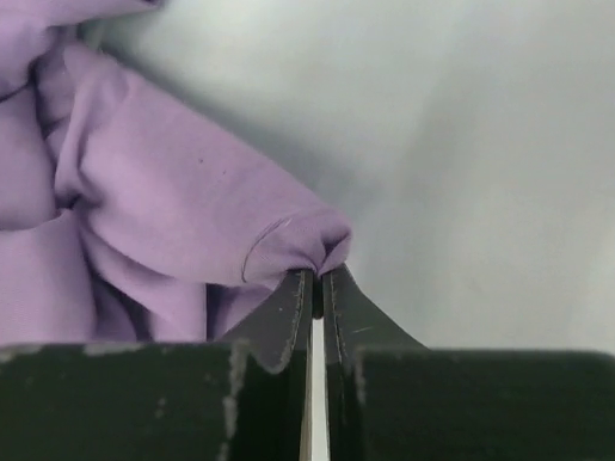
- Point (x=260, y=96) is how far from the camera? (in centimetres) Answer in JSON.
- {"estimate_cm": 19.2}
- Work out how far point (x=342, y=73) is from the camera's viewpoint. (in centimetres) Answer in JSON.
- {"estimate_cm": 17.7}
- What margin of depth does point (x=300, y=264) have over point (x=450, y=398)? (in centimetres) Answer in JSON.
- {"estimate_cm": 10.5}
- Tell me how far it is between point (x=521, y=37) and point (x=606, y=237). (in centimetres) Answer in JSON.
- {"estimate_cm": 7.3}
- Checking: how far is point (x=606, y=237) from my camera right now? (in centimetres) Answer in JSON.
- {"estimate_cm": 15.1}
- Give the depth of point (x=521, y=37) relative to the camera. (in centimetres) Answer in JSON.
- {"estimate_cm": 15.3}
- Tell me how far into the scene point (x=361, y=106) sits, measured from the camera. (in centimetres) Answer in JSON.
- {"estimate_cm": 17.6}
